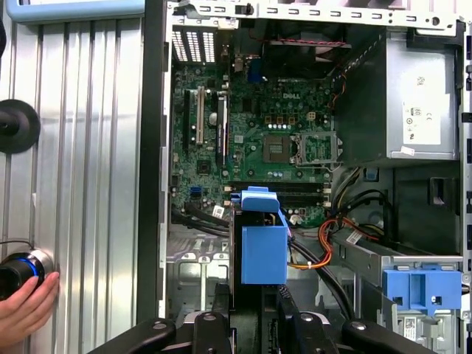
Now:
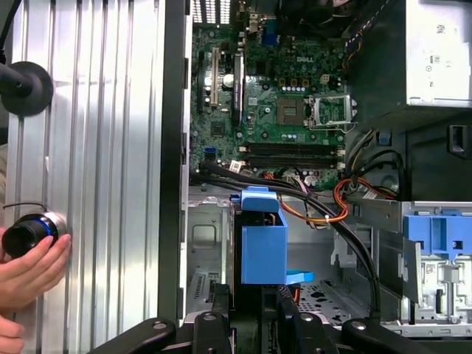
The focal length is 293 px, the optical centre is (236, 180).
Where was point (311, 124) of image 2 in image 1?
[297, 161]
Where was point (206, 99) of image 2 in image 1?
[192, 138]
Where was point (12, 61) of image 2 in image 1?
[0, 99]
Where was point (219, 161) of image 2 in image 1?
[204, 200]
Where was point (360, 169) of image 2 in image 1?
[346, 207]
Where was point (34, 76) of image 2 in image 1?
[21, 114]
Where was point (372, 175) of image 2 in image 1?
[359, 211]
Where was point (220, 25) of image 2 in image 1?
[206, 63]
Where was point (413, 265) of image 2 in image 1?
[390, 322]
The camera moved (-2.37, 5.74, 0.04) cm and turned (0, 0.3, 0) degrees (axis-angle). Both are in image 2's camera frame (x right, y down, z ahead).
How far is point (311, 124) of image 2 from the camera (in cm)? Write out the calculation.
Match in image 1: (297, 161)
Lens distortion: small
With the camera's turn undone = (297, 161) rotated by (0, -0.3, 0) degrees = (295, 161)
Disparity in y = 161 − 124 = 37 px
Pixels from centre = 161 − 180 = -19 px
Depth = (focal length × move down − pixels from centre × move ahead) / disparity = (293 × 5.74 − (-19) × 0.04) / 37 = (1681.82 − (-0.76)) / 37 = 1682.58 / 37 = 45.5 cm
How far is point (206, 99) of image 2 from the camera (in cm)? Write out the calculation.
Match in image 1: (192, 138)
Lens distortion: small
With the camera's turn undone = (192, 138) rotated by (0, -0.3, 0) degrees = (190, 138)
Disparity in y = 138 − 99 = 39 px
Pixels from centre = 138 − 180 = -42 px
Depth = (focal length × move down − pixels from centre × move ahead) / disparity = (293 × 5.74 − (-42) × 0.04) / 39 = (1681.82 − (-1.68)) / 39 = 1683.5 / 39 = 43.2 cm
